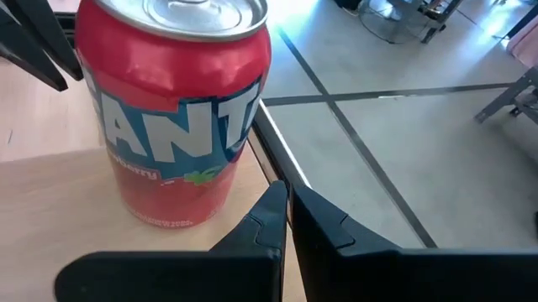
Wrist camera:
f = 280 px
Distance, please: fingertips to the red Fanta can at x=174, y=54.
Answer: The red Fanta can at x=174, y=54 is 67 mm away.
